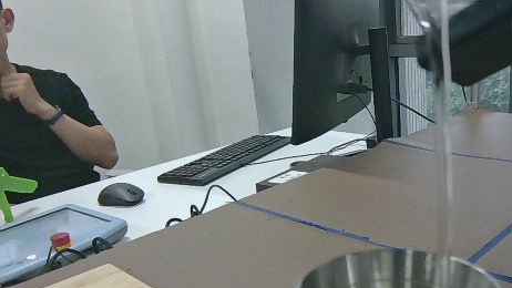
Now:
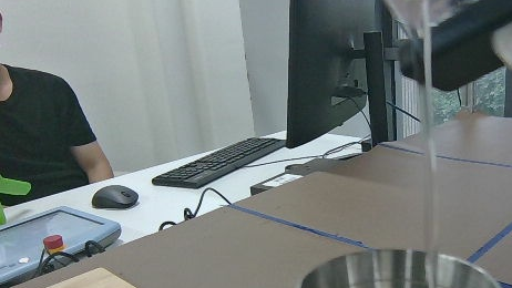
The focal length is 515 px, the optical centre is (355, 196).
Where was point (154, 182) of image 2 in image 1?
[160, 179]
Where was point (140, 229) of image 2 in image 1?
[146, 226]
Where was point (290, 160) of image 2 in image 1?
[295, 156]
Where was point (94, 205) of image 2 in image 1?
[101, 203]
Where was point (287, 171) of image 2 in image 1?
[292, 167]
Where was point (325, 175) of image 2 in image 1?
[330, 172]
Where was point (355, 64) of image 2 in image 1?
[359, 61]
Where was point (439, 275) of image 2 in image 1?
moved
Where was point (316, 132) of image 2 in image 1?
[321, 129]
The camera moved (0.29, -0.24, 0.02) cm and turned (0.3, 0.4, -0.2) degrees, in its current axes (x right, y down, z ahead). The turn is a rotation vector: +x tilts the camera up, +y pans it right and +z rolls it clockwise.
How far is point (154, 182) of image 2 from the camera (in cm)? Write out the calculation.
In image 1: (160, 179)
Lens distortion: small
With the camera's turn undone = (160, 179) rotated by (-0.3, -0.4, 0.2) degrees = (156, 181)
Disparity in x = 156 - 154 = 2 px, too small to triangulate
Estimated depth ≈ 128.2 cm
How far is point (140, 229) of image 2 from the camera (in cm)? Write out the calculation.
In image 1: (146, 226)
Lens distortion: small
With the camera's turn undone = (146, 226) rotated by (-0.3, -0.4, 0.2) degrees = (142, 228)
Disparity in x = 142 - 140 = 2 px, too small to triangulate
Estimated depth ≈ 100.2 cm
